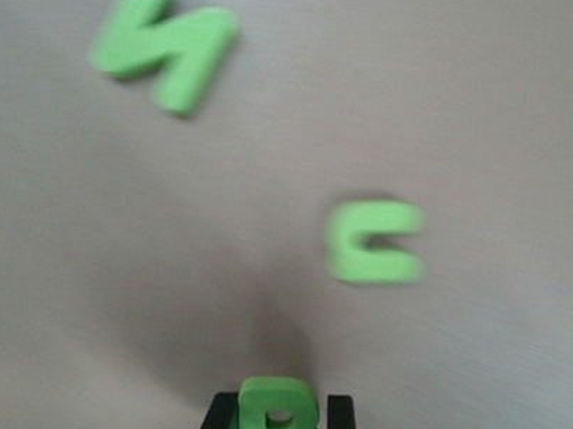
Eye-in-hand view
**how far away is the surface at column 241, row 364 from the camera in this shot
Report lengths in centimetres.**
About 16.8 cm

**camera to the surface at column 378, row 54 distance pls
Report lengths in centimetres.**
About 15.8 cm

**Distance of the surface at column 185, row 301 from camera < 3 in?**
No

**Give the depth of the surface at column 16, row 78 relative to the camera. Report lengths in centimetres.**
About 16.2 cm

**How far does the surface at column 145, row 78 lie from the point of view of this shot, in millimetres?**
About 161 mm

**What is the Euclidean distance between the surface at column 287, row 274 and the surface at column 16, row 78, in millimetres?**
About 96 mm

